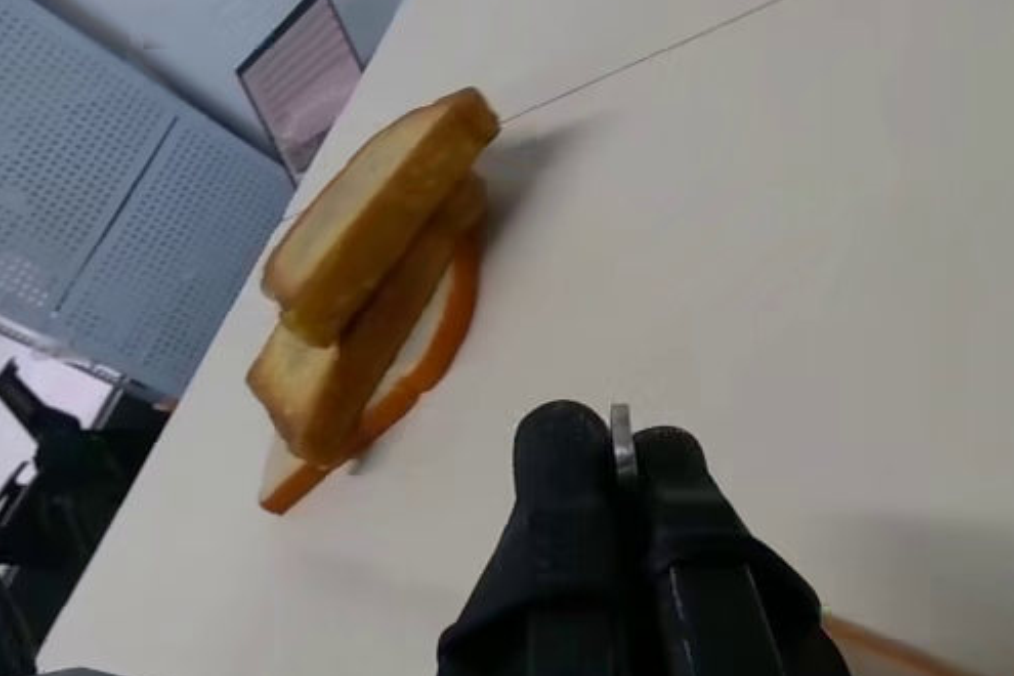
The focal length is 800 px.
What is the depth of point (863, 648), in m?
0.133
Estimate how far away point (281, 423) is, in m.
0.353
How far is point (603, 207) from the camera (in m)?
0.289
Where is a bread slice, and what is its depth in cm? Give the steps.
Location: (343, 244)
Edge pixels: (285, 319), (465, 88)
Span in pixels = sqrt((465 - 285)^2 + (319 - 88)^2) = 293 px
Actual span ≈ 11.9 cm
Distance from the camera = focal length * actual span / span in pixels = 800 * 11.9 / 293 = 32.5 cm
